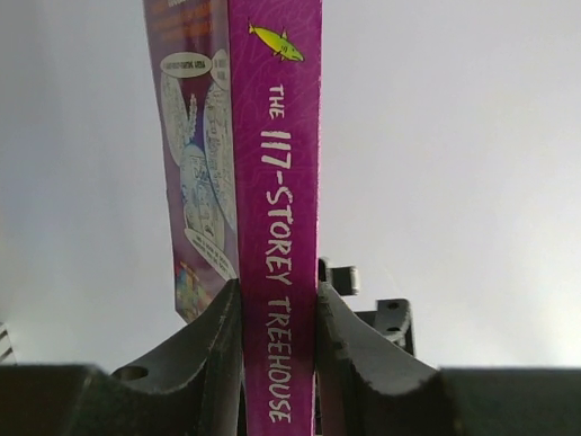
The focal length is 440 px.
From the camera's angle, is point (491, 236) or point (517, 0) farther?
point (491, 236)

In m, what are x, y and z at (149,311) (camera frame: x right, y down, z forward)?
(-0.207, 0.137, 0.636)

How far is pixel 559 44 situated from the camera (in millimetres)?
514

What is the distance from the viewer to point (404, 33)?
0.513m

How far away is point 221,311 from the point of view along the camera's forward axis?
0.112 m

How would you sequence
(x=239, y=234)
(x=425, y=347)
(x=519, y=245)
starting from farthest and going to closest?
(x=425, y=347) → (x=519, y=245) → (x=239, y=234)

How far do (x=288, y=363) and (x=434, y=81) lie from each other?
0.477 m

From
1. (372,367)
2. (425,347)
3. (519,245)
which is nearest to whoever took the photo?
(372,367)

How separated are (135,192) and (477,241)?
465 millimetres

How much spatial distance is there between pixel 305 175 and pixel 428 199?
1.618 ft

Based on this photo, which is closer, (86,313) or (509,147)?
(509,147)

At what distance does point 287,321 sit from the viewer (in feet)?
0.430

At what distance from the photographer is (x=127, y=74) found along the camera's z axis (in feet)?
1.747

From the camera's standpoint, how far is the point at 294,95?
11.1 centimetres

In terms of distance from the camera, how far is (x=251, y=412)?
0.470 ft

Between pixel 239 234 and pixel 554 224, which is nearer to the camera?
pixel 239 234

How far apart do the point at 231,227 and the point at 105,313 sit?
0.581 m

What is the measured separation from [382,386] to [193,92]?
0.412ft

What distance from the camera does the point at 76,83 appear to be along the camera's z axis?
20.99 inches

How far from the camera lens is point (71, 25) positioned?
20.22 inches

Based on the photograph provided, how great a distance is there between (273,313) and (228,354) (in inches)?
1.76

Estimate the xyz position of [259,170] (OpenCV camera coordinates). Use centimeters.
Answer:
(-0.8, -1.3, 11.8)

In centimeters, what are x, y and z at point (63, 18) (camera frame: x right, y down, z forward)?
(-26.2, -23.0, 51.1)
